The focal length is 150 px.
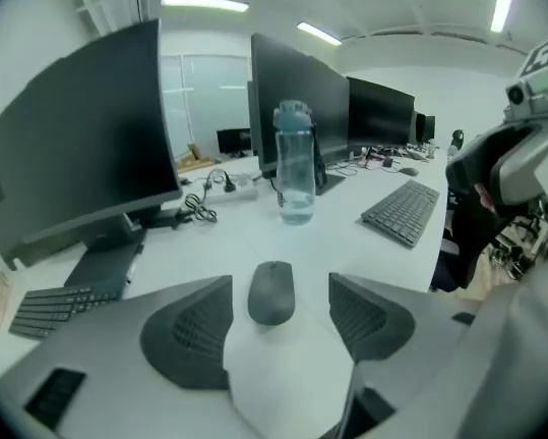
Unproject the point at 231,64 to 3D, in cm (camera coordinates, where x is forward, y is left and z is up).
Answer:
(181.7, 76.6, 261.3)

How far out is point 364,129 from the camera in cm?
66.2

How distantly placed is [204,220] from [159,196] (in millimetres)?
177

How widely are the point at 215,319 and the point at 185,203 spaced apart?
41.4 centimetres

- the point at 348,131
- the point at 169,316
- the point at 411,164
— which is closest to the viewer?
the point at 169,316

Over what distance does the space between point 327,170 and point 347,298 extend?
0.716m

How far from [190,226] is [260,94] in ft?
1.208

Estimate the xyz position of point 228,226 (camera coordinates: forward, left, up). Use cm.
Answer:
(37.5, 11.4, -1.9)

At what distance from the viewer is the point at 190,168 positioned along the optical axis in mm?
1980

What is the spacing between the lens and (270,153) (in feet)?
1.178

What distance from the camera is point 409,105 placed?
2.024 ft

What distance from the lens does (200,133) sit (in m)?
2.171

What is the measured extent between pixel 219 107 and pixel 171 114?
2.598ft

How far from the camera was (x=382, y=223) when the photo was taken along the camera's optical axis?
0.292m

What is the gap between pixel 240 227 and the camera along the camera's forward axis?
1.211ft

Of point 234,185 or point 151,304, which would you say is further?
point 234,185

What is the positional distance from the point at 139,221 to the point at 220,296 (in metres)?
0.491

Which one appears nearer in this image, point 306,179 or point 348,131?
point 306,179

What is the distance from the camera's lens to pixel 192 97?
1820 millimetres

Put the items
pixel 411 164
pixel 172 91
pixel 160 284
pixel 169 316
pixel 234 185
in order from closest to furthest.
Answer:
pixel 169 316 → pixel 160 284 → pixel 234 185 → pixel 411 164 → pixel 172 91

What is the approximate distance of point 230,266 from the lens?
270 millimetres

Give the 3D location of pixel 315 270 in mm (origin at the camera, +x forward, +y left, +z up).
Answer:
(248, -69, -86)

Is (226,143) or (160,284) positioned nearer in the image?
(160,284)
